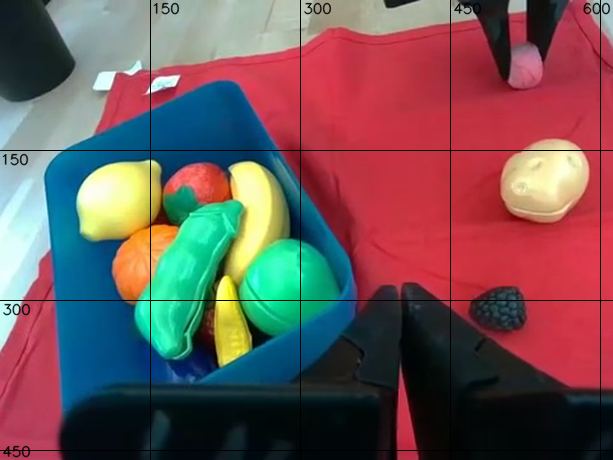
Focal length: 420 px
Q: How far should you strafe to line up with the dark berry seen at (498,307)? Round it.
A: Right by 6 centimeters.
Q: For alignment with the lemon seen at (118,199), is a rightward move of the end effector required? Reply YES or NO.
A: NO.
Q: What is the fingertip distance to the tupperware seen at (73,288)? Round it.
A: 18 centimeters.
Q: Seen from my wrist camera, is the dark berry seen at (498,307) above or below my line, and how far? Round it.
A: Down by 5 centimeters.
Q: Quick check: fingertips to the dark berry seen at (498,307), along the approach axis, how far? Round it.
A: 9 centimeters.
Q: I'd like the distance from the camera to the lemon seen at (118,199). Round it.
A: 24 centimeters.
